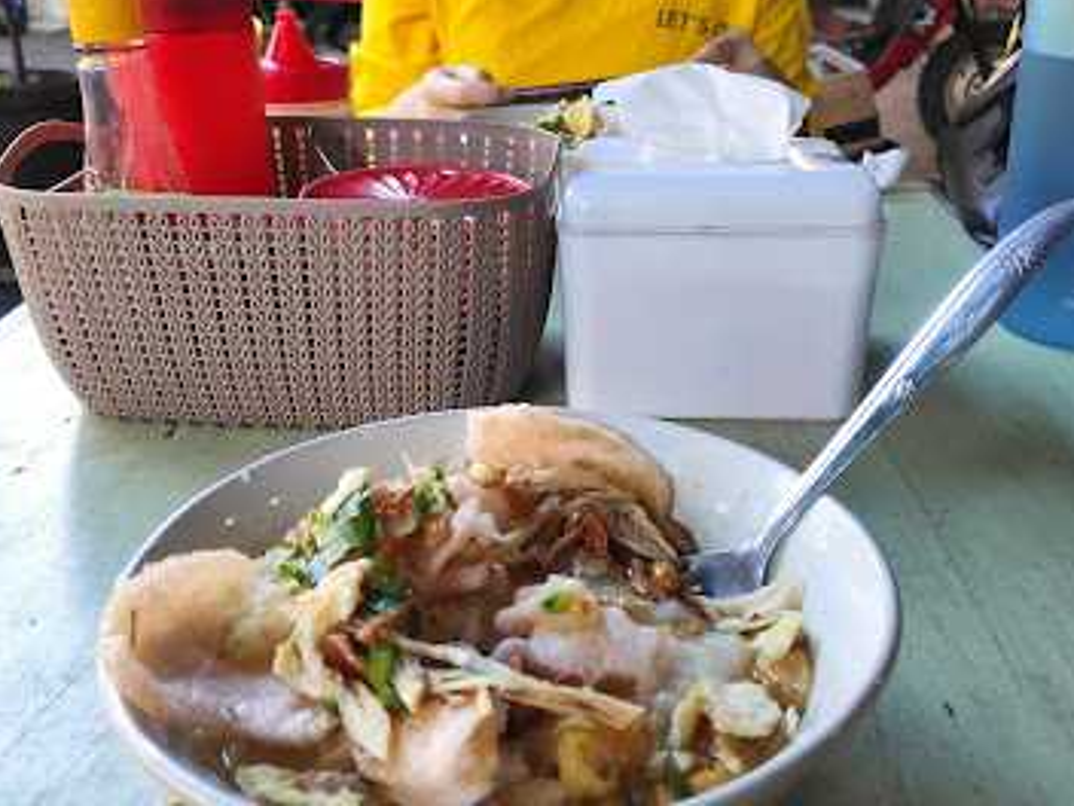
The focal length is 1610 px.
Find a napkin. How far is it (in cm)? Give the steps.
Position in the image: (703, 114)
Endpoints: (593, 99), (800, 123)
Span in pixels = √((800 - 593)² + (123 - 99)²) = 208 px
Real span ≈ 10.1 cm
Distance = focal length · real span / span in pixels = 1610 · 10.1 / 208 = 78.2 cm
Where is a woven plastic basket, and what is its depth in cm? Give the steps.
Position in the image: (291, 279)
Endpoints: (22, 291), (547, 267)
Span in pixels = √((547 - 22)² + (291 - 267)²) = 526 px
Real span ≈ 21.0 cm
Distance = focal length · real span / span in pixels = 1610 · 21.0 / 526 = 64.3 cm
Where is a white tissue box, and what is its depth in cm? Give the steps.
Position in the image: (718, 285)
Endpoints: (562, 279), (871, 291)
Span in pixels = √((871 - 562)² + (291 - 279)²) = 309 px
Real span ≈ 12.6 cm
Distance = focal length · real span / span in pixels = 1610 · 12.6 / 309 = 65.7 cm
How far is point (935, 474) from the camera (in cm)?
65.1
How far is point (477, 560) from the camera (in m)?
0.489
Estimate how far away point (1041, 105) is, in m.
0.752
